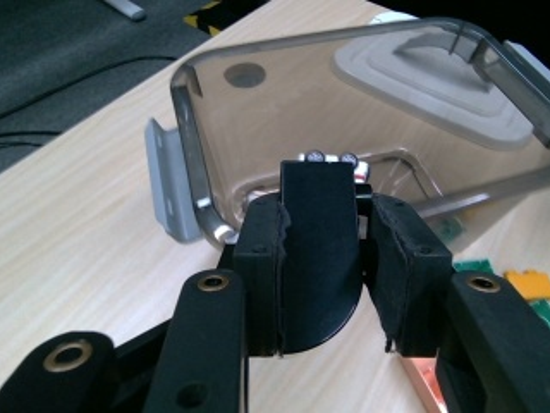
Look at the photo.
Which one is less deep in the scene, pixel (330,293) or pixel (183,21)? pixel (330,293)
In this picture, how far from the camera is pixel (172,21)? 65.8 inches
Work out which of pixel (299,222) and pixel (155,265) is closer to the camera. pixel (299,222)
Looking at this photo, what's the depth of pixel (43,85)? 55.9 inches
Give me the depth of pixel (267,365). 10.4 inches
